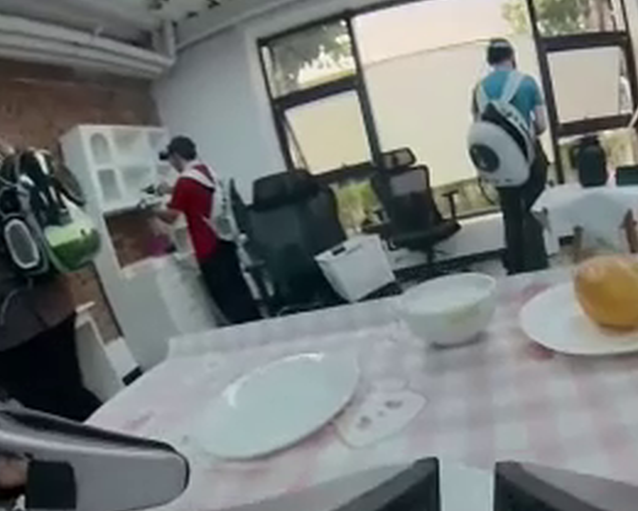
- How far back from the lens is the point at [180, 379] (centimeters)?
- The camera sees the point at [180, 379] at a depth of 49.2 cm.
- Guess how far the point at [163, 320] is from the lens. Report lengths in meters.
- From the lens, the point at [163, 320] is about 2.856 m away.
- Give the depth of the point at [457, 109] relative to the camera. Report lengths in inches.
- From the viewpoint of this photo, the point at [457, 109] is 126.1 in away.
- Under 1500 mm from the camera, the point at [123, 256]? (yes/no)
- No.
